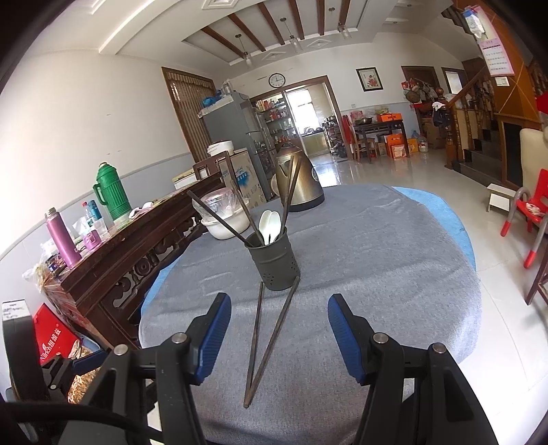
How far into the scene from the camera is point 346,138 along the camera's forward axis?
3.992 meters

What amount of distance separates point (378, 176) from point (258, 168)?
1.758 meters

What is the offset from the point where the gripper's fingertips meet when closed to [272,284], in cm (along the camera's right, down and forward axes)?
(-1.0, 4.5, 25.7)

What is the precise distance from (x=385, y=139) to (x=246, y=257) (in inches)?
167.39

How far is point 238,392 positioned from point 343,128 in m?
4.756

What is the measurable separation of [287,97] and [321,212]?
14.805ft

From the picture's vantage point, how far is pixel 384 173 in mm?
2739

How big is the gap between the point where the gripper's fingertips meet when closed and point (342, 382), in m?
0.166

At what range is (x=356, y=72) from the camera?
319.4cm

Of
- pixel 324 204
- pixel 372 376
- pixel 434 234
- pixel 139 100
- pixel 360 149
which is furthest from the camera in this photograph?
pixel 360 149

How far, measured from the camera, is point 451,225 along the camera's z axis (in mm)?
346

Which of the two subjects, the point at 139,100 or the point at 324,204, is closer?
the point at 324,204

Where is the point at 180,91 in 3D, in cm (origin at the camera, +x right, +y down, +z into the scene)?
(-141.9, -219.8, 226.5)

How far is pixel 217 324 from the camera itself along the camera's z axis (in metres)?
0.096

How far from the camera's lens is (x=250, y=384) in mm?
227

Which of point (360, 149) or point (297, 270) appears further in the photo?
point (360, 149)

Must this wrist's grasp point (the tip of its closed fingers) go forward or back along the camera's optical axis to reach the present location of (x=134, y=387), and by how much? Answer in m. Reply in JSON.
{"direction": "back", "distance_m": 0.077}

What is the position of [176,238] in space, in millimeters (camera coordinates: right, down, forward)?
(-395, -12, 760)

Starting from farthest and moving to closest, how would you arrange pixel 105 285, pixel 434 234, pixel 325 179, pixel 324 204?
pixel 325 179, pixel 324 204, pixel 105 285, pixel 434 234

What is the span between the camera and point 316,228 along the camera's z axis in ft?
1.839

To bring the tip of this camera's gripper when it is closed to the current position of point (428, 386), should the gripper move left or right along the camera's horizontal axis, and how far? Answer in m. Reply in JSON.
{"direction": "right", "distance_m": 0.056}

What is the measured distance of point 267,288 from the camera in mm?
404

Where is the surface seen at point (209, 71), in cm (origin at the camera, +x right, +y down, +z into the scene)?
(-129.9, -324.1, 289.0)

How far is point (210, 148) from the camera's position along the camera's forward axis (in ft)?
7.712

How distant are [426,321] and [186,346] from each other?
28.7 centimetres

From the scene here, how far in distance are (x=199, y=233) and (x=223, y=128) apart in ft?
8.315

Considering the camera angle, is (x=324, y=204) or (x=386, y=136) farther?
(x=386, y=136)
